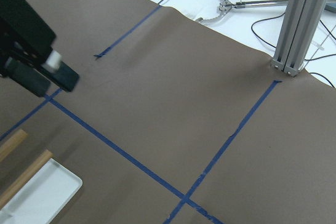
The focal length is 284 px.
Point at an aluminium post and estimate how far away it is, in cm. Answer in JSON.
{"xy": [295, 35], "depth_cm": 57.0}
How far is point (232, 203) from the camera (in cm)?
52.3
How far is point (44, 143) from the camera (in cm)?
60.3
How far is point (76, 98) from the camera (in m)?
0.66
